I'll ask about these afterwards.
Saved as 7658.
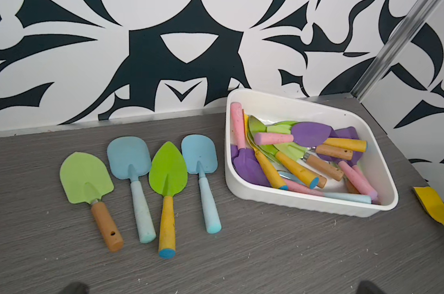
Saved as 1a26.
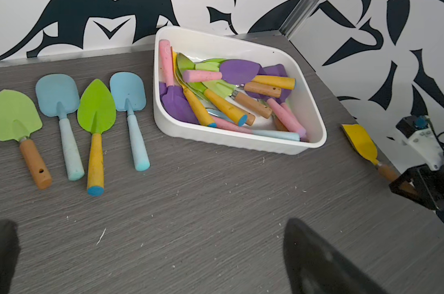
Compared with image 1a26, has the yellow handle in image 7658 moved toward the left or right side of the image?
right
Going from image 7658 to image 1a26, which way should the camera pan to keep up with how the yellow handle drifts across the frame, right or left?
left
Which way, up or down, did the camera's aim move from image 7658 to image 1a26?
down
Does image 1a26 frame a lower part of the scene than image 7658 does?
yes
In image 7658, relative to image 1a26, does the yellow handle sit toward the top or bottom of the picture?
bottom
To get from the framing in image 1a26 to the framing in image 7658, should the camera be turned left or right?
left
